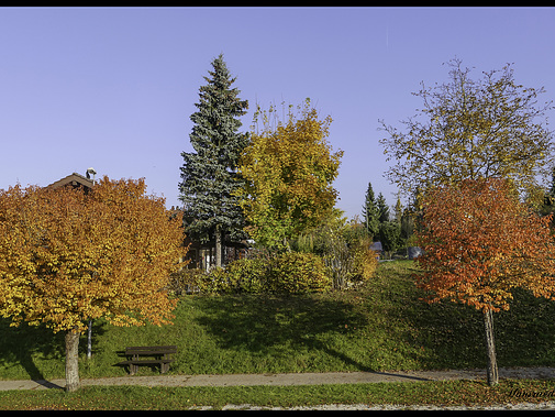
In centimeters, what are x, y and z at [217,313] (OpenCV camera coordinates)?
(-272, 468, 1959)

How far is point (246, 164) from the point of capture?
2898cm

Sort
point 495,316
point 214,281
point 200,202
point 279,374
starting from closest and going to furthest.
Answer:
point 279,374
point 495,316
point 214,281
point 200,202

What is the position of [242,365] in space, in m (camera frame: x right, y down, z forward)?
(-1.26, 5.59, 15.57)

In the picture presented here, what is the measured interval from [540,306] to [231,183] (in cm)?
1850

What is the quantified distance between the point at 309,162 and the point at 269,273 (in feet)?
31.5

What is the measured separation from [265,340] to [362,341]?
3.69 meters

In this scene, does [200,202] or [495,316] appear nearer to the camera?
[495,316]

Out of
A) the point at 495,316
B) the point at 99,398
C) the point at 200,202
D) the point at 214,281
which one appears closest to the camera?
the point at 99,398

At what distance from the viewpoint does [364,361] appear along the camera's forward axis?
50.8 feet

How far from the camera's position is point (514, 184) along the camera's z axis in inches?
792

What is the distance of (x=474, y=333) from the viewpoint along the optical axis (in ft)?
54.7

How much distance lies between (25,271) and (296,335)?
9.92 metres

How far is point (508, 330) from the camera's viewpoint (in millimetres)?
16697

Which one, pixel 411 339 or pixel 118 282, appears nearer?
pixel 118 282

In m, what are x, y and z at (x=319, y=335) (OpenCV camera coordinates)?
(1.62, 4.95, 17.24)

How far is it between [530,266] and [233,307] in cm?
1209

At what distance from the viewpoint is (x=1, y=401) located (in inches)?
492

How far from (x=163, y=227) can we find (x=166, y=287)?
5.93 m

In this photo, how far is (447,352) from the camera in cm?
1564

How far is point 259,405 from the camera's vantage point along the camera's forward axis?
11413 millimetres

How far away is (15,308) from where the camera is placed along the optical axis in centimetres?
1238

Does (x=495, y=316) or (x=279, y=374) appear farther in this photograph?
(x=495, y=316)
